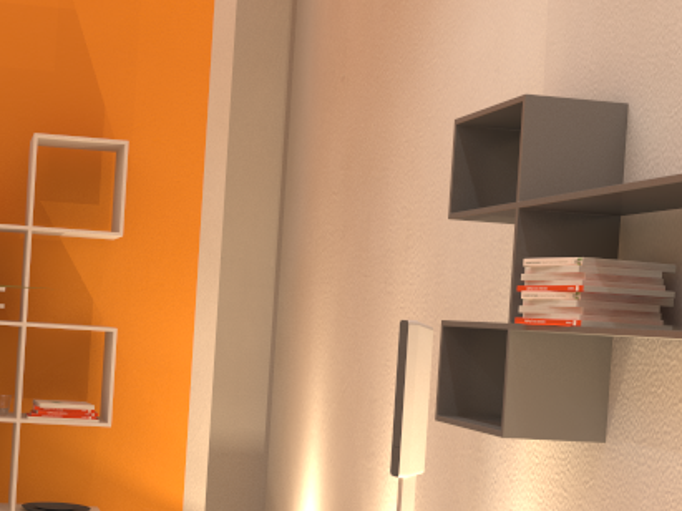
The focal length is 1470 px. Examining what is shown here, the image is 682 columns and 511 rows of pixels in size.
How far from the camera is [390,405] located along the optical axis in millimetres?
5119

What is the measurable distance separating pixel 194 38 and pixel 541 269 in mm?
3688

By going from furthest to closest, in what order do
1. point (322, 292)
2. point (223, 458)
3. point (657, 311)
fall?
point (223, 458) > point (322, 292) > point (657, 311)

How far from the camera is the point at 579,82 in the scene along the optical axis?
3.78 metres

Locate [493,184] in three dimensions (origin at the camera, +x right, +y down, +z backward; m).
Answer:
(0.40, -0.18, -3.92)

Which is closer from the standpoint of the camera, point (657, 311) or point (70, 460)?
point (657, 311)

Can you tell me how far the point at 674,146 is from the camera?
3.27 meters

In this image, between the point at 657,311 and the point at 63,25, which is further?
the point at 63,25

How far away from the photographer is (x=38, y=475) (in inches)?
251

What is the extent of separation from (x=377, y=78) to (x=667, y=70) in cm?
235

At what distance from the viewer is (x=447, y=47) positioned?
4.83 meters

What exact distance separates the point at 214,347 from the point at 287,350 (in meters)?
0.34

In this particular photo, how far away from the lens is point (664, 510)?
10.4 feet

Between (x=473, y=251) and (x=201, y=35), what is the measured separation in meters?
2.61

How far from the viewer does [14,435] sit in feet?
20.1

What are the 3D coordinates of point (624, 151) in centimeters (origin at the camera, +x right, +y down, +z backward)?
(65, -24, -350)

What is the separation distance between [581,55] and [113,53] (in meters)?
3.20

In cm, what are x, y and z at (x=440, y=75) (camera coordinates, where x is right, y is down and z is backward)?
(32, -58, -487)

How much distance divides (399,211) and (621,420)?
1926 millimetres

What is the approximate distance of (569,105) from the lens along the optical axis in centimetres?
347

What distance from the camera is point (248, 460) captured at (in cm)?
713

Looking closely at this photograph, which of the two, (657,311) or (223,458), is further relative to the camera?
(223,458)

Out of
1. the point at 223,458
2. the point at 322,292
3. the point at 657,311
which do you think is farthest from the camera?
the point at 223,458
